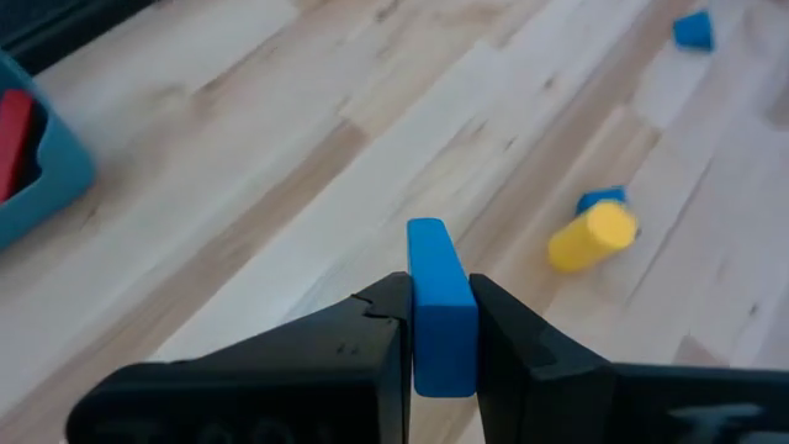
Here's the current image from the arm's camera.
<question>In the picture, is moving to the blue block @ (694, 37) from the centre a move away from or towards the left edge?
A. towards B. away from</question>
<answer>B. away from</answer>
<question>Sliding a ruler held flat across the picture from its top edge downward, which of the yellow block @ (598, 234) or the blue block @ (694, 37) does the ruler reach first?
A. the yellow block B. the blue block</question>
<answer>B. the blue block</answer>
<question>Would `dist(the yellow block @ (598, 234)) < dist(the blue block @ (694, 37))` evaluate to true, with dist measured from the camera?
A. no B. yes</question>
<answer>B. yes</answer>
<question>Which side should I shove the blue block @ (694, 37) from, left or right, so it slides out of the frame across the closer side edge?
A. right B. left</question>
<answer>B. left</answer>
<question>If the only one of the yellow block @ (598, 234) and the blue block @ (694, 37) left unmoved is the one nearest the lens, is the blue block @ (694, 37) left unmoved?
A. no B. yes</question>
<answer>A. no</answer>
